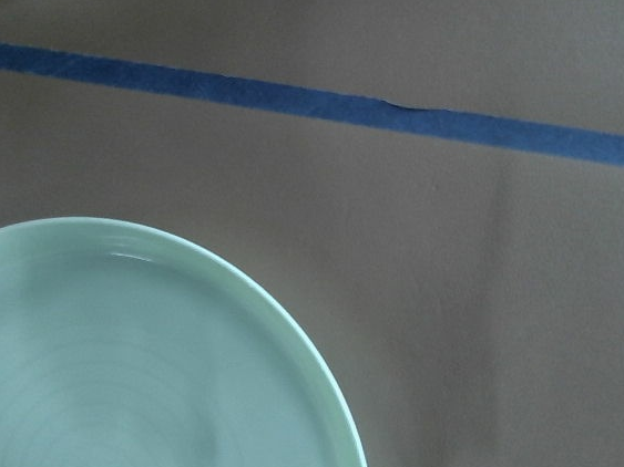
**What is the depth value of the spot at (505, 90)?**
175 mm

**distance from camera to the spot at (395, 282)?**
172 mm

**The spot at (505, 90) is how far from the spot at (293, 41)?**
74 mm

